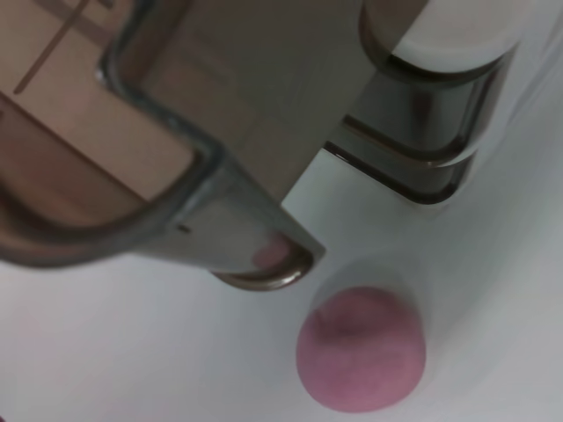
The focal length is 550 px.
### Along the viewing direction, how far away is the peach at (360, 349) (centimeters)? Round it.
It's 32 cm away.

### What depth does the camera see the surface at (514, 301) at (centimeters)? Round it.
Estimated at 32 cm.

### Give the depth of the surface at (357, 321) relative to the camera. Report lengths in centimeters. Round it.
33 cm, roughly.

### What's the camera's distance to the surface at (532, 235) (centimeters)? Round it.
The camera is 32 cm from the surface at (532, 235).

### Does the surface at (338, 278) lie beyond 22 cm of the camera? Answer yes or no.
Yes.

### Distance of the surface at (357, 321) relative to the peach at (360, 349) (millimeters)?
roughly 16 mm

